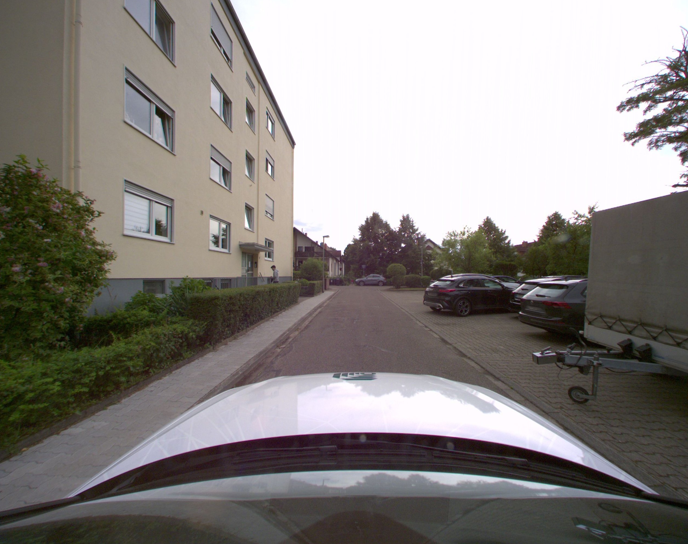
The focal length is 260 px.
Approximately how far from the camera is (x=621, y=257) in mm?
3460

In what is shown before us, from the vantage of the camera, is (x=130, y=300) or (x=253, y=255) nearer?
(x=130, y=300)

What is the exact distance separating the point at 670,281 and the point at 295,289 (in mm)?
10464

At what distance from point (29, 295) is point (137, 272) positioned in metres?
4.01

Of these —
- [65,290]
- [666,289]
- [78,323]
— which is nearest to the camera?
[666,289]

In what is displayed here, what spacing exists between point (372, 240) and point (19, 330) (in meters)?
37.2

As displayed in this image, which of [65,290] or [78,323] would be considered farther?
[78,323]

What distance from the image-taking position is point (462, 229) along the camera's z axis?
85.8ft

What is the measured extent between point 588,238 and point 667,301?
1.36m

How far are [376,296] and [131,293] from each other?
13765 mm

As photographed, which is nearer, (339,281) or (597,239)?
(597,239)

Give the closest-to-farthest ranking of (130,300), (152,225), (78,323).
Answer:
1. (78,323)
2. (130,300)
3. (152,225)

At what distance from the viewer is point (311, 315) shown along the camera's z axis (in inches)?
401

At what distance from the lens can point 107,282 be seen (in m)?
4.35

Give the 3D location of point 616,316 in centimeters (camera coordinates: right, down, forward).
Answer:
(370, 59, 348)

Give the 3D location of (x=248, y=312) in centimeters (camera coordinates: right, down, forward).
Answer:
(-236, 99, 662)

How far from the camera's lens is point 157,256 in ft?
25.5

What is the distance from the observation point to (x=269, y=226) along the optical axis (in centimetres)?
1740

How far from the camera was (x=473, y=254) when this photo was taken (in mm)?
23866

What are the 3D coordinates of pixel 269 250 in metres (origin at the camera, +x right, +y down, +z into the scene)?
(-4.21, -1.18, 15.13)

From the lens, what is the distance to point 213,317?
5243 millimetres

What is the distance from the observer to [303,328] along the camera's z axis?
25.8 feet

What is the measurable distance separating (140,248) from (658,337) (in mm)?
10075
